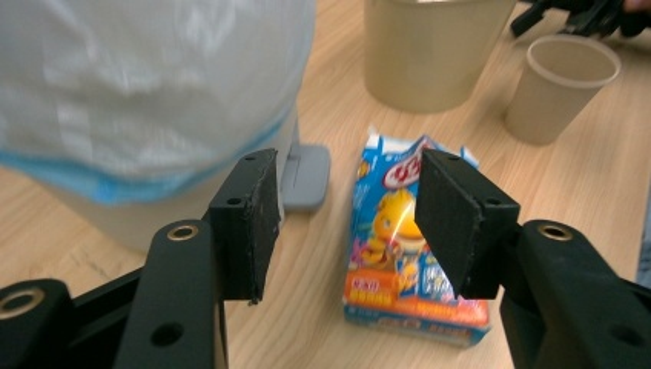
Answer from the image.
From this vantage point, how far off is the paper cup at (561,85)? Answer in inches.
10.8
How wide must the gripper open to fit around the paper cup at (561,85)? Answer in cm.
6.9
